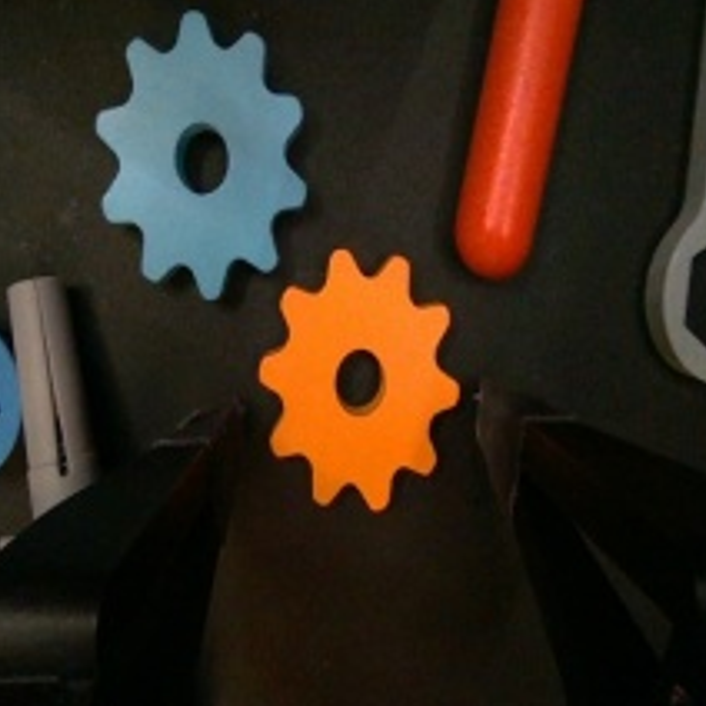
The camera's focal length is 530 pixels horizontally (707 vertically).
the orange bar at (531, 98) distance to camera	5.0 in
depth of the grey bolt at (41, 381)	5.1 in
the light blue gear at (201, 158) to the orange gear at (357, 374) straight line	2.4 in
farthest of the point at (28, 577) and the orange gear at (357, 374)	the orange gear at (357, 374)
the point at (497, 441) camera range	5.3 in
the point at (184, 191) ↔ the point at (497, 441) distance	3.7 in
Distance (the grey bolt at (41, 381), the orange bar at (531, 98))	5.2 in
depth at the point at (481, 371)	5.9 in
